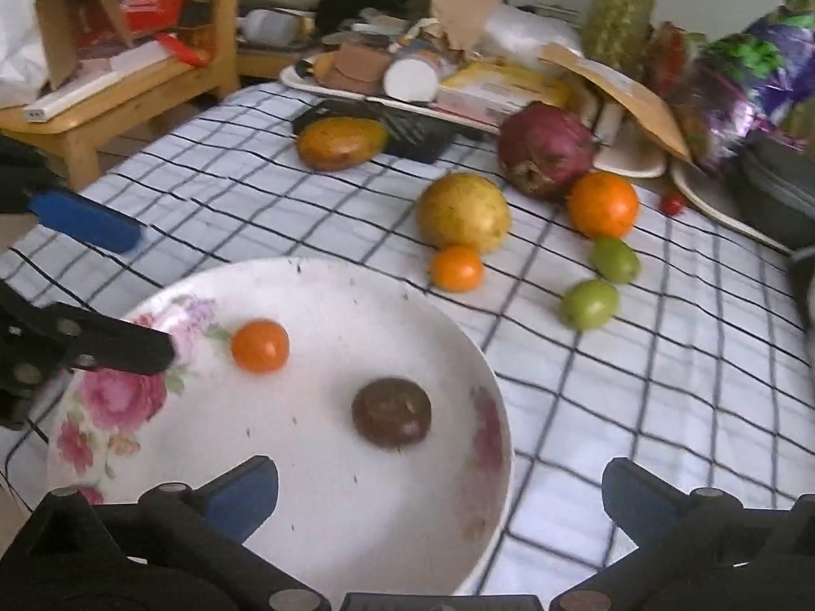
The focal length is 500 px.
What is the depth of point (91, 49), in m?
0.607
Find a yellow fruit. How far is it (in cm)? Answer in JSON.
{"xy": [462, 212], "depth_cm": 28.8}
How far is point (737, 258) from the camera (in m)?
0.369
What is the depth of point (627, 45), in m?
0.459
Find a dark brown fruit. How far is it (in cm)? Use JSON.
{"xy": [391, 411], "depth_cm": 20.9}
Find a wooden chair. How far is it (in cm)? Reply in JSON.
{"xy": [118, 98], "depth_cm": 58.4}
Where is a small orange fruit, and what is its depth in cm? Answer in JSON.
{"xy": [258, 346], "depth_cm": 22.4}
